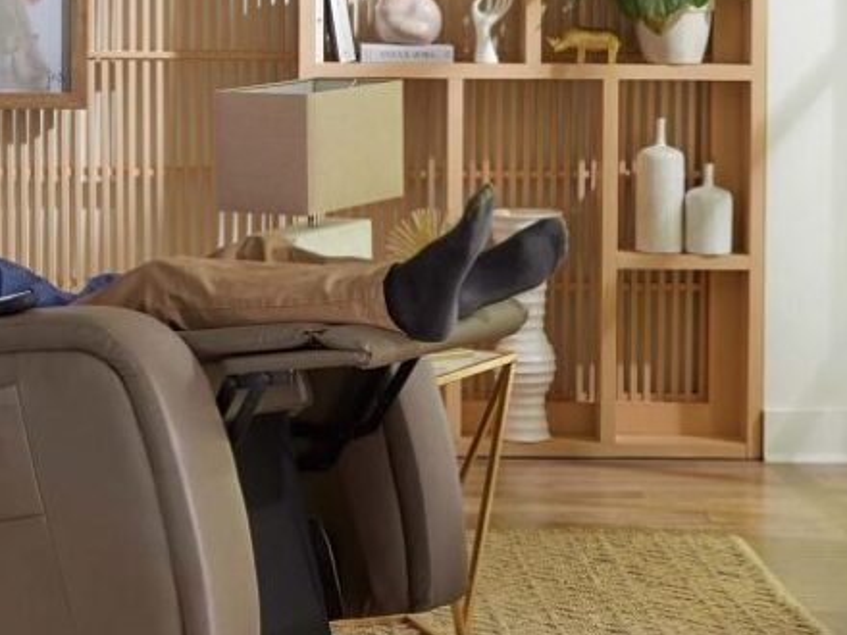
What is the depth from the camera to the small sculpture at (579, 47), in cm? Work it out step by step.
Opposite edges: (546, 42), (621, 49)
Actual size parallel to the image plane ~ 19.8 cm
Apparent size = sqrt((621 - 546)**2 + (49 - 42)**2) = 75 px
Focal length ~ 2300 px
Depth = focal length * actual size / apparent size = 2300 * 19.8 / 75 = 607.2 cm
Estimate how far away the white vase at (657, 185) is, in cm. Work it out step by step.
Opposite edges: (659, 117), (659, 253)
Actual size parallel to the image plane ~ 36.2 cm
Apparent size = 253 - 117 = 136 px
Depth = focal length * actual size / apparent size = 2300 * 36.2 / 136 = 612.2 cm
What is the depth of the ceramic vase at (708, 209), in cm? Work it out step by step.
Opposite edges: (709, 162), (708, 256)
Actual size parallel to the image plane ~ 24.7 cm
Apparent size = sqrt((709 - 708)**2 + (256 - 162)**2) = 94 px
Depth = focal length * actual size / apparent size = 2300 * 24.7 / 94 = 604.4 cm
